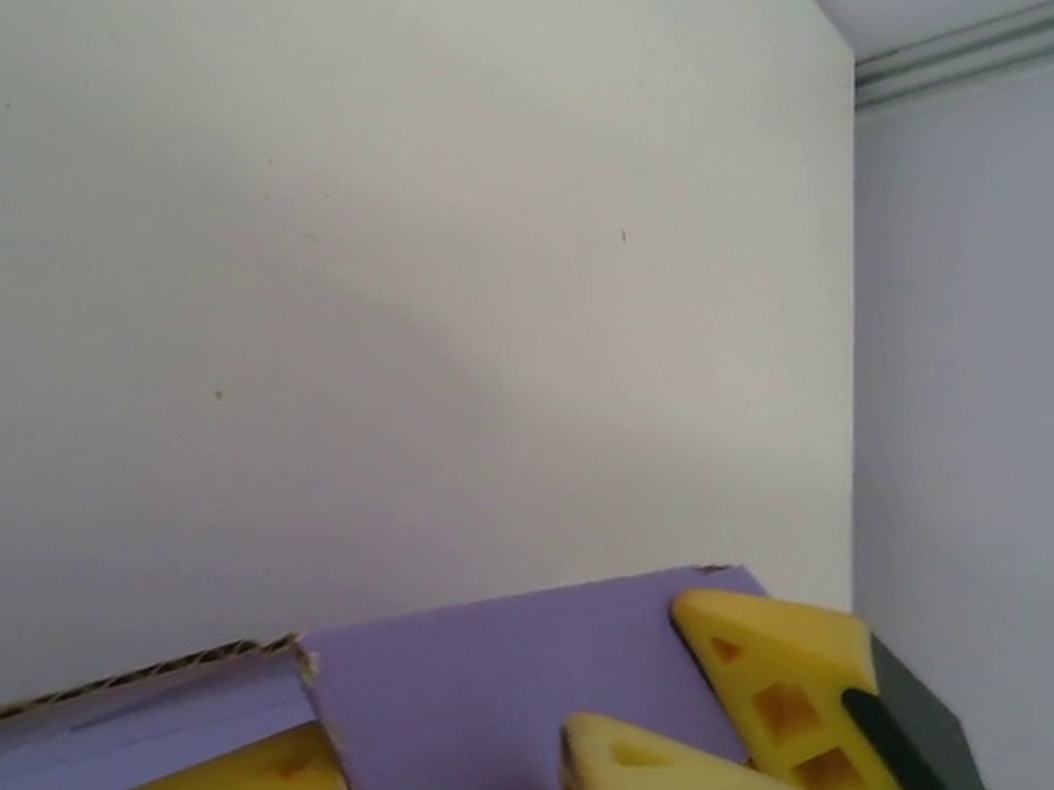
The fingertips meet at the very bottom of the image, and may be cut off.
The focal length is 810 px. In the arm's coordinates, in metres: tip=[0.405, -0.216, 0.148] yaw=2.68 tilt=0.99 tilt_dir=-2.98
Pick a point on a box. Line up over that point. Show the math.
Box: at (441, 708)
Where the gripper would land: (470, 756)
Error right in the picture ≈ -0.005 m
Error up in the picture ≈ 0.006 m
Picture right, in the arm's axes = (cos(yaw), sin(yaw)) = (cos(2.68), sin(2.68)) = (-0.895, 0.445)
Picture up, in the arm's axes = (-sin(yaw), cos(yaw)) = (-0.445, -0.895)
Move = error right × picture right + error up × picture up = -0.005 × (-0.895, 0.445) + 0.006 × (-0.445, -0.895) = (0.002, -0.008) m
Target = tip + move = (0.405, -0.216) + (0.002, -0.008) = (0.407, -0.224) m
Length of the move = √(0.002² + (-0.008)²) = 0.008 m
Lined up to begin with (within 0.02 m)? 0.008 < 0.02, so yes
